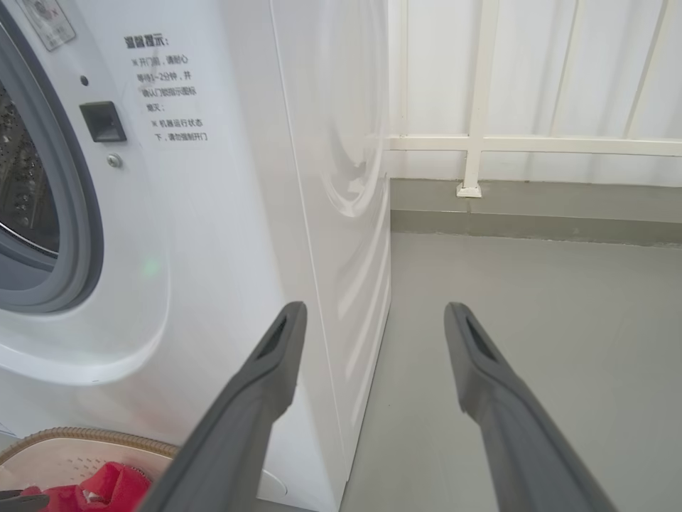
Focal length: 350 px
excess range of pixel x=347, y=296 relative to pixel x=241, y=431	328 millimetres
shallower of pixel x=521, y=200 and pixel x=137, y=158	Pixel x=137, y=158
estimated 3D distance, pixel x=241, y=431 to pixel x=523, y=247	1044 millimetres
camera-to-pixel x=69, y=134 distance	229 millimetres
